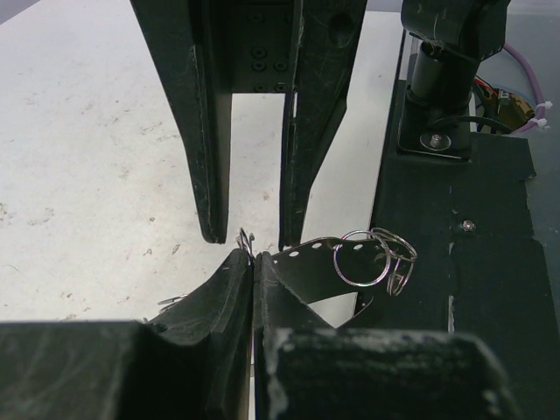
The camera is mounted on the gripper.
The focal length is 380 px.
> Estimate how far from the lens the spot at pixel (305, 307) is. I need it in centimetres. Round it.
9
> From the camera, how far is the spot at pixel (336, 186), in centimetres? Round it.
37
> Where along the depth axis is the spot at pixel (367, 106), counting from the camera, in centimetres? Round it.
45
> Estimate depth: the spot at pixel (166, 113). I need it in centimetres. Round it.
46
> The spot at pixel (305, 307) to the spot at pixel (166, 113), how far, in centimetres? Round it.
42
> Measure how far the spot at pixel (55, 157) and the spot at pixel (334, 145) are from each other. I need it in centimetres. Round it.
31
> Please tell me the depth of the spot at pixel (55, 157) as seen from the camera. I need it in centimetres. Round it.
42
